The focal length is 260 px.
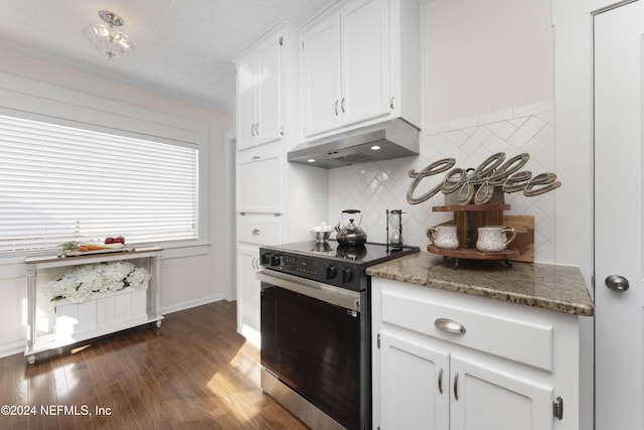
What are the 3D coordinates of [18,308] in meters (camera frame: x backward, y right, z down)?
(-2.31, -2.70, 0.83)

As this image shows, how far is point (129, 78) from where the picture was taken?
9.21ft

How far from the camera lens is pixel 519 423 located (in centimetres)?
87

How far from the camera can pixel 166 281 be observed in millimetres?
3184

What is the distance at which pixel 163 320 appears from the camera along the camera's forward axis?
9.77 feet

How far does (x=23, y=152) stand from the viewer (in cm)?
233

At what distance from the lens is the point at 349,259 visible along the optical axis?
1.33 m

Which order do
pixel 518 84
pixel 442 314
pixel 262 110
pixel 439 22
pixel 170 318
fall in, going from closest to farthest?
pixel 442 314 < pixel 518 84 < pixel 439 22 < pixel 262 110 < pixel 170 318

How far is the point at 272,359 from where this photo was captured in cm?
170

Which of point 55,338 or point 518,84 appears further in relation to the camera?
point 55,338

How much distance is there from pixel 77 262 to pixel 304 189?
84.9 inches

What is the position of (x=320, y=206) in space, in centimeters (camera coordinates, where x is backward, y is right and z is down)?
(-229, -1, -7)

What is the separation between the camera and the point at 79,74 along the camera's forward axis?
263 centimetres

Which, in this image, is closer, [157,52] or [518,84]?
[518,84]

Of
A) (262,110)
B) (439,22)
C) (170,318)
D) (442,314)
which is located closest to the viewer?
(442,314)

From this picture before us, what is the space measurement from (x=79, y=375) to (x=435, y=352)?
8.39ft

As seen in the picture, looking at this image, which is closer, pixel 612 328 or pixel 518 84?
pixel 612 328

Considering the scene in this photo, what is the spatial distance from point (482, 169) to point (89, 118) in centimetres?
353

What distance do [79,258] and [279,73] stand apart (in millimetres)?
2412

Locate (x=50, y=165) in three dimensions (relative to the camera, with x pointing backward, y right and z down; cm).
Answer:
(-246, -257, -47)

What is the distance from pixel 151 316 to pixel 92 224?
115 cm

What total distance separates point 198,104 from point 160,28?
4.63 ft

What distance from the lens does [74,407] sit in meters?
1.63
